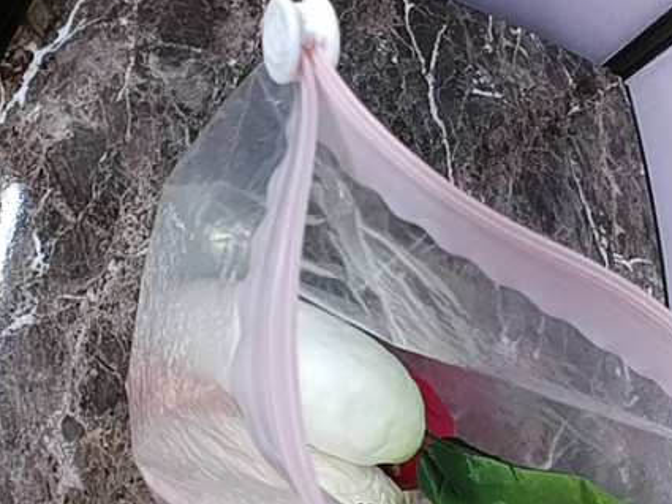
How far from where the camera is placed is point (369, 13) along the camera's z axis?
518 millimetres

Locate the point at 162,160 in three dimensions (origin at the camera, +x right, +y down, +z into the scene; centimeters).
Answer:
(-13.1, -6.9, 39.1)

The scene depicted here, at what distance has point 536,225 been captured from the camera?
503 millimetres

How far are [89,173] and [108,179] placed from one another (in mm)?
16

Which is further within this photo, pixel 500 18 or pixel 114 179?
pixel 500 18

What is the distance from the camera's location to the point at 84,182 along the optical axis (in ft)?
1.195

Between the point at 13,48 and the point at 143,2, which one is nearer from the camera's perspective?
the point at 13,48

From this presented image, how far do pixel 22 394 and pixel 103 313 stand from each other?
79mm

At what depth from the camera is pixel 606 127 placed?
603mm

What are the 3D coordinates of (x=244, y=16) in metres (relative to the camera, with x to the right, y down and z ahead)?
(-0.085, -0.216, 0.463)

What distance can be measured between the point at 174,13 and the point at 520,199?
36.9 cm

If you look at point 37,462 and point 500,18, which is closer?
point 37,462

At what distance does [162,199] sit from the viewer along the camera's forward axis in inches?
14.70

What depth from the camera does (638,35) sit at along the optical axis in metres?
0.644

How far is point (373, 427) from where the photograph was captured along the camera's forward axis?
8.14 inches

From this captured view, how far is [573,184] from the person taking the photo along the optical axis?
542 mm

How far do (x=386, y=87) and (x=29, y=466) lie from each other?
0.430 metres
